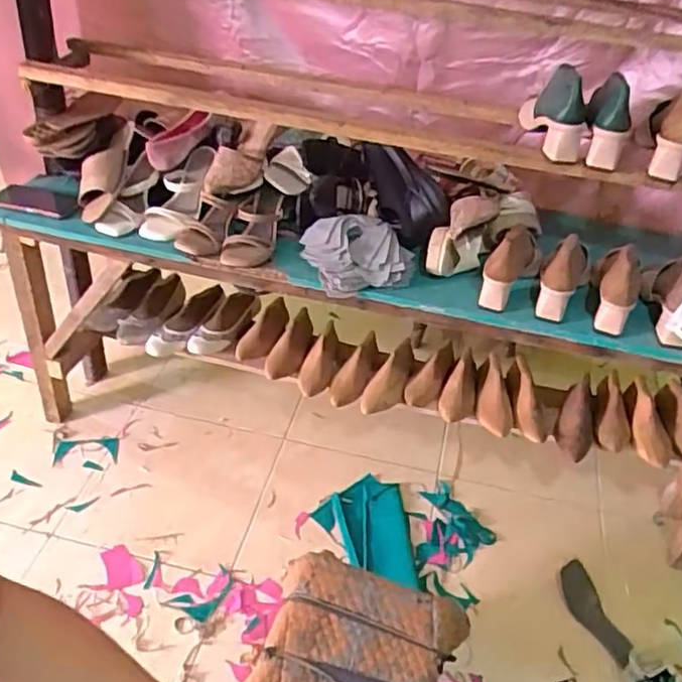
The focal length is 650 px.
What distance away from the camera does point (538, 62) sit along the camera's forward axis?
4.255 feet

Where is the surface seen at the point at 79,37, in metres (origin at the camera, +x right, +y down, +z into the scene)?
(-0.553, -0.642, 1.400)

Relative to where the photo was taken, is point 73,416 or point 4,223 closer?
point 4,223

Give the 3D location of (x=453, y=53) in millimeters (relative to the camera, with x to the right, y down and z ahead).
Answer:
(228, -580, 1311)

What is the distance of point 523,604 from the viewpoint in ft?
4.627

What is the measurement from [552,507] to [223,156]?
1123 mm

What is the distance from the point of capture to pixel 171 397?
1.841 m

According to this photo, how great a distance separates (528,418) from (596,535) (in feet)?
1.177

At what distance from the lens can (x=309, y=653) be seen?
3.403 ft

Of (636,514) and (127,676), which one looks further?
(636,514)

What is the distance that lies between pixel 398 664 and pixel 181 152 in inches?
40.44

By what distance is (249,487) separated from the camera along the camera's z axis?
1.628 m

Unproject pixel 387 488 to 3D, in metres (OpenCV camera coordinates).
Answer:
(0.114, 0.361, 1.605)

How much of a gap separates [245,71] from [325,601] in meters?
1.015

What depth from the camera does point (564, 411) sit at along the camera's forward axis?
1.510 meters

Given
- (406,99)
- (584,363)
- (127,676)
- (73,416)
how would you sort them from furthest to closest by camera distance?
1. (584,363)
2. (73,416)
3. (406,99)
4. (127,676)

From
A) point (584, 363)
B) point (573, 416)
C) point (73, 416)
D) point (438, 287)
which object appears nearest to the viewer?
point (438, 287)

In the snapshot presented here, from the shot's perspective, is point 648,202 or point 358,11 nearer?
point 358,11

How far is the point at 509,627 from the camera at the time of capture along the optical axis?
136.4 cm

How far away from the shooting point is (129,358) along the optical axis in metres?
1.910

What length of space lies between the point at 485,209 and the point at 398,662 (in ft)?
2.465

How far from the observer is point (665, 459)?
56.78 inches

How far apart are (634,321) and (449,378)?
0.467 metres
